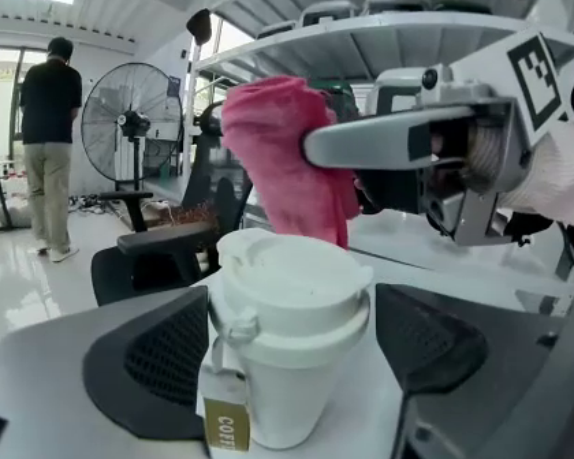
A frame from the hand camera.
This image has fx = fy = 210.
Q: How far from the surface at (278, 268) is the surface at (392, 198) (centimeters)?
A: Around 11 centimeters
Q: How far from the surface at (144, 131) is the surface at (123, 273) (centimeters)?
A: Around 101 centimeters
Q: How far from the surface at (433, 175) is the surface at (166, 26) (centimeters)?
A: Around 393 centimeters
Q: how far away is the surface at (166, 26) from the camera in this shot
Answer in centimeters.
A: Around 191 centimeters
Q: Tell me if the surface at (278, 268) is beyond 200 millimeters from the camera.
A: No
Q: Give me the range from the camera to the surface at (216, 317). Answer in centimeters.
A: Around 9 centimeters
